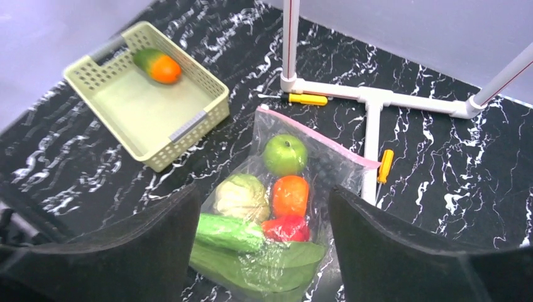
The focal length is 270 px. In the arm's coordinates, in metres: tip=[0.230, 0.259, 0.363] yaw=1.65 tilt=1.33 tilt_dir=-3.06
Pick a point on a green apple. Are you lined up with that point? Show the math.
Green apple: at (285, 150)
Where the gripper would land if lowered vertically: (272, 248)
Offset right in the image ≈ 0.026 m
Offset up in the image ≈ 0.162 m
Image right, in the arm's axes = (cos(yaw), sin(yaw)) = (cos(1.65), sin(1.65)) = (-0.079, 0.997)
Image up, in the arm's axes = (-sin(yaw), cos(yaw)) = (-0.997, -0.079)
Move = offset right × image right + offset up × image up = 0.026 × (-0.079, 0.997) + 0.162 × (-0.997, -0.079) = (-0.164, 0.013) m
Target = tip + move = (0.230, 0.259) + (-0.164, 0.013) = (0.066, 0.272) m
Distance to move = √((-0.164)² + 0.013²) = 0.165 m
Lined up (within 0.02 m)? 0.165 ≥ 0.02, so no
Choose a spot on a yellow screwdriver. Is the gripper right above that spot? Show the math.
Yellow screwdriver: at (389, 153)
Where the gripper would land if lowered vertically: (272, 248)
Offset right in the image ≈ 0.227 m
Offset up in the image ≈ 0.179 m
Image right, in the arm's axes = (cos(yaw), sin(yaw)) = (cos(1.65), sin(1.65)) = (-0.079, 0.997)
Image up, in the arm's axes = (-sin(yaw), cos(yaw)) = (-0.997, -0.079)
Move = offset right × image right + offset up × image up = 0.227 × (-0.079, 0.997) + 0.179 × (-0.997, -0.079) = (-0.196, 0.212) m
Target = tip + move = (0.230, 0.259) + (-0.196, 0.212) = (0.034, 0.471) m
Distance to move = √((-0.196)² + 0.212²) = 0.289 m
Lined up (within 0.02 m)? 0.289 ≥ 0.02, so no
